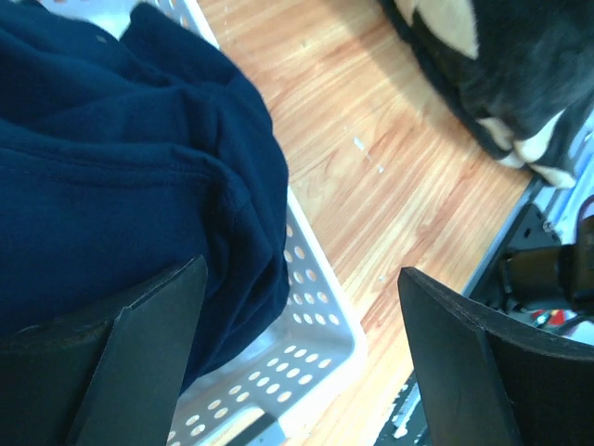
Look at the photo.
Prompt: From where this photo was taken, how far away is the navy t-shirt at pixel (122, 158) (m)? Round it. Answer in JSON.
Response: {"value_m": 0.12}

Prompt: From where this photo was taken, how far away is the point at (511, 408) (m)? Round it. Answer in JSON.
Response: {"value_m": 0.07}

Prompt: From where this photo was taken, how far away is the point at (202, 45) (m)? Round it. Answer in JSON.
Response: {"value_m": 0.19}

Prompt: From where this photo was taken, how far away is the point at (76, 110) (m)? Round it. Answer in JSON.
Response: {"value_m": 0.13}

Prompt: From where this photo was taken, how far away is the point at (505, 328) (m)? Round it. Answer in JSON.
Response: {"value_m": 0.08}

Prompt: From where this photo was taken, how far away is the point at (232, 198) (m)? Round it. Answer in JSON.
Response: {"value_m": 0.16}

